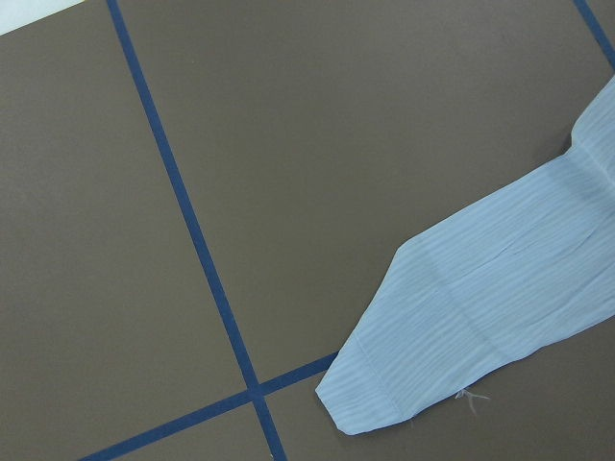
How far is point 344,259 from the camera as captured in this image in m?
0.38

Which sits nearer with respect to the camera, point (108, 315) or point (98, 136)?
point (108, 315)

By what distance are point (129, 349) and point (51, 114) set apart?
22.7cm

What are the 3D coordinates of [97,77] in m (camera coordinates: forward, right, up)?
(0.416, -0.196, 0.145)

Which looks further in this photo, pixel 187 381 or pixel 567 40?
pixel 567 40

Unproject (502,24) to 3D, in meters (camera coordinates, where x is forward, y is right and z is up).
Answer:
(0.405, 0.176, 0.190)

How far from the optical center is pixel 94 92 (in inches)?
16.26

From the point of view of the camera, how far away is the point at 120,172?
0.40 m

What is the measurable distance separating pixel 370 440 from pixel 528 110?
0.31 m

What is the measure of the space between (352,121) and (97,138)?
23.1cm

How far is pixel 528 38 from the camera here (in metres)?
0.40

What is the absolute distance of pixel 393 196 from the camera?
1.261ft

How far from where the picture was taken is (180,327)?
37.4 cm

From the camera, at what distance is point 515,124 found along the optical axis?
389 mm

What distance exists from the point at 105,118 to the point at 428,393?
0.37m

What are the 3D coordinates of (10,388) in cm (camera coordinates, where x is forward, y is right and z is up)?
(37.2, -24.9, -13.0)

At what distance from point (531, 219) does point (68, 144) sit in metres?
0.41

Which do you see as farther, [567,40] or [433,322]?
[567,40]

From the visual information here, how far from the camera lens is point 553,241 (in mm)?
369

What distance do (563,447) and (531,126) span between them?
263 mm

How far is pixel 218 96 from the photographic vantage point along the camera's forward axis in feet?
1.33
